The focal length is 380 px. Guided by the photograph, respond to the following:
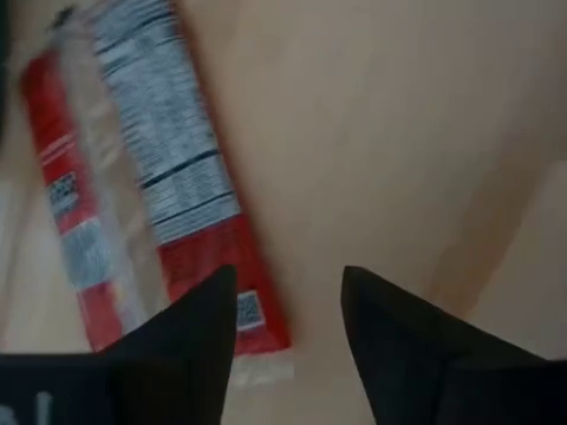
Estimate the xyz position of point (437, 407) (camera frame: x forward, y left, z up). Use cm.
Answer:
(6.1, -2.4, -3.1)

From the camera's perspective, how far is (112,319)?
166 millimetres

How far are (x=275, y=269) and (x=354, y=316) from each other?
0.211 feet

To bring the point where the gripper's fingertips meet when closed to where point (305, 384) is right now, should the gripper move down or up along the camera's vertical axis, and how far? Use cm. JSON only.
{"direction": "down", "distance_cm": 5.0}

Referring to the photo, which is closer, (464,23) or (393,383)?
(393,383)

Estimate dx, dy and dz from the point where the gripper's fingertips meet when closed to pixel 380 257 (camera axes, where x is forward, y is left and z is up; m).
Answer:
(0.031, -0.032, 0.004)

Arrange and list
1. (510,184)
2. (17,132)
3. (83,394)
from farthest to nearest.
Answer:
(17,132), (510,184), (83,394)

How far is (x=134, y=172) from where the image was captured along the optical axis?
0.511ft

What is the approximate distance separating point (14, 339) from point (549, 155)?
0.943 feet

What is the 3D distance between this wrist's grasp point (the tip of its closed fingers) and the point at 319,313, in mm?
46

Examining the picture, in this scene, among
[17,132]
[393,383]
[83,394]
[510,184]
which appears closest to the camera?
[83,394]

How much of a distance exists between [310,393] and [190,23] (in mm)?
163

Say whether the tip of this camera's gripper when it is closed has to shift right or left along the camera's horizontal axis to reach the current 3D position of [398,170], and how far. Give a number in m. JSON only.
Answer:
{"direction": "right", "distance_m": 0.037}

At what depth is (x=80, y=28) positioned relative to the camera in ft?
0.53

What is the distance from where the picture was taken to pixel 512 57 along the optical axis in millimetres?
122

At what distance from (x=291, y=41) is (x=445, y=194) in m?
0.08

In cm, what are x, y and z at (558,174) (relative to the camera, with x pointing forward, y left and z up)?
(11.9, -8.2, 1.1)

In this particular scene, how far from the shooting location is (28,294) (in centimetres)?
21.8

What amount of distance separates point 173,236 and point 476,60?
12.3cm

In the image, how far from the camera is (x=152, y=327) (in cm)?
6.6

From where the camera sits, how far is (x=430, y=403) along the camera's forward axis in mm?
64

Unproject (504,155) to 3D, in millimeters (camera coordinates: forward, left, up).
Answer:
(124, -69, 18)

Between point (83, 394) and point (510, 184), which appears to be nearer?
point (83, 394)

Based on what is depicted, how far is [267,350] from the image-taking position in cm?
14.2

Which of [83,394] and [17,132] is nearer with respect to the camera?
[83,394]

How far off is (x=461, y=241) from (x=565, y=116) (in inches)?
1.85

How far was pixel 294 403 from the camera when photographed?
0.518 ft
